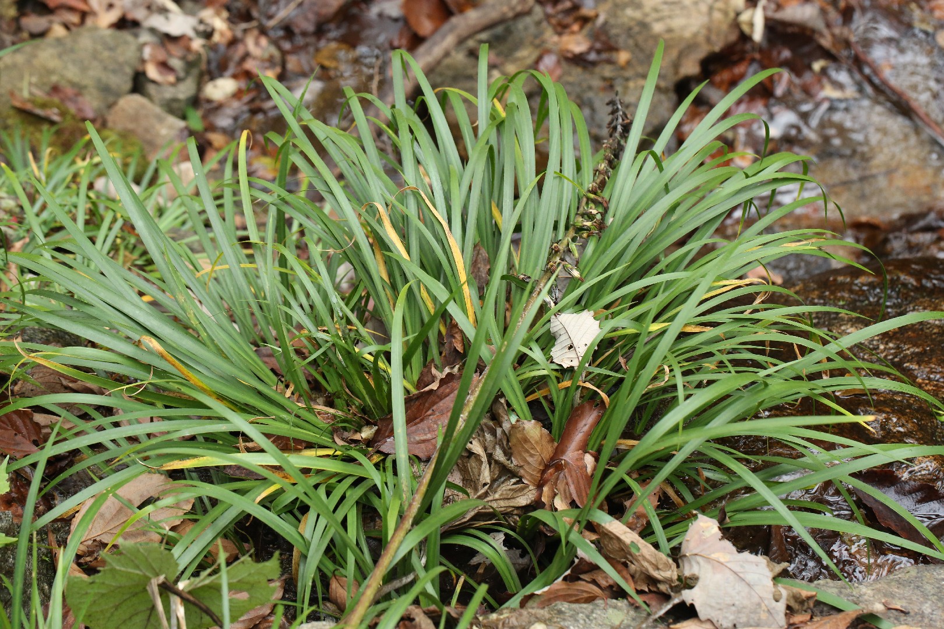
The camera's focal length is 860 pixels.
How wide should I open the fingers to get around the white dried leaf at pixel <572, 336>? 1.5 inches
